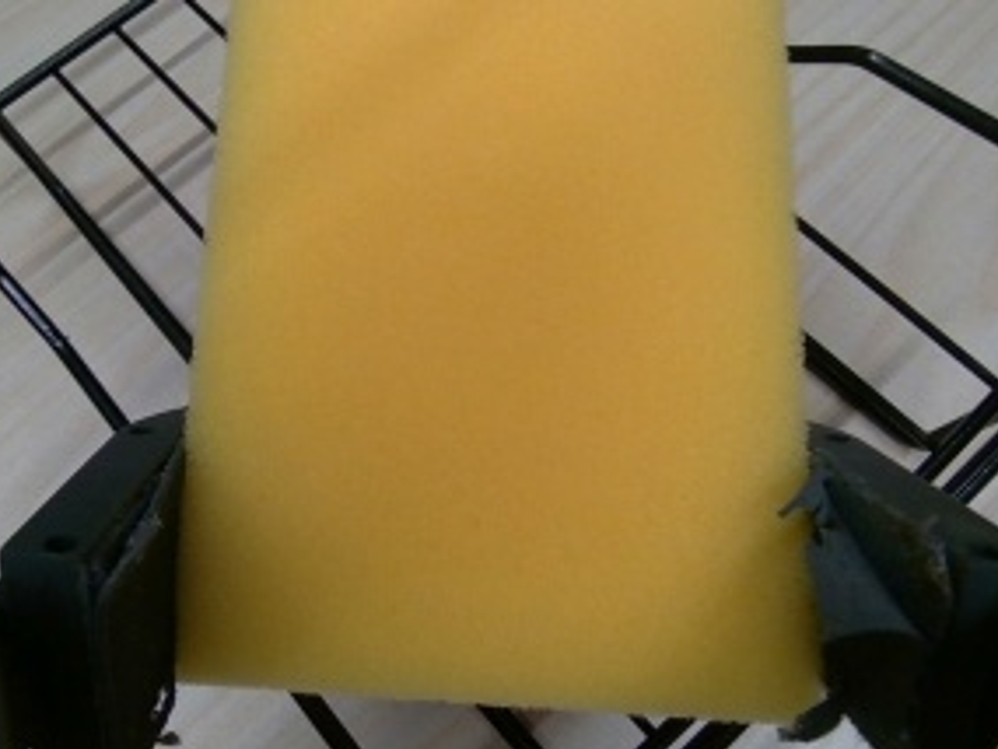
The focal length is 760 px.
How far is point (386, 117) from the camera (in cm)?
8.5
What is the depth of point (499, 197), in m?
0.08
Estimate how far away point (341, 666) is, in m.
0.08
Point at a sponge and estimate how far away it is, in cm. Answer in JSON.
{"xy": [499, 453], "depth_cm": 8.1}
